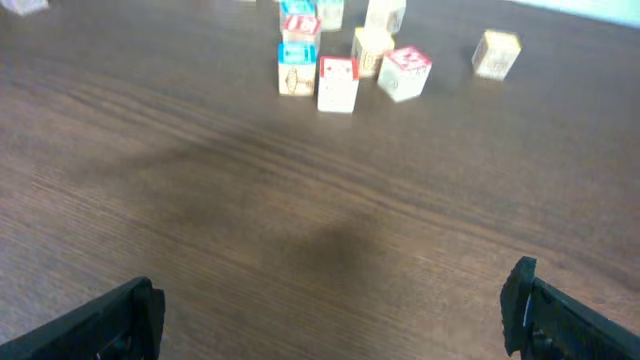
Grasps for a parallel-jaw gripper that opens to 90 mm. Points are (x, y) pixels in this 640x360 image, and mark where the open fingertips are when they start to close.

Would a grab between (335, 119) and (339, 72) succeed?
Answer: Yes

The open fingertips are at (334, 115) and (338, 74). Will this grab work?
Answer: Yes

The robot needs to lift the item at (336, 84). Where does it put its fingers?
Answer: [[297, 113], [370, 78]]

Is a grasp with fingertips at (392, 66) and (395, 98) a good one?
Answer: No

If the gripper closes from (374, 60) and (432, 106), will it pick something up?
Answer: No

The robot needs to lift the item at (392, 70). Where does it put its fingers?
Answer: [[366, 85], [431, 76]]

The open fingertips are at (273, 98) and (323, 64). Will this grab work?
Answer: Yes

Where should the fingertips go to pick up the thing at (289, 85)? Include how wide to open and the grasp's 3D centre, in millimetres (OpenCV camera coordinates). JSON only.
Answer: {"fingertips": [[262, 93], [326, 65]], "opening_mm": 72, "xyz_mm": [-18, -88, 284]}

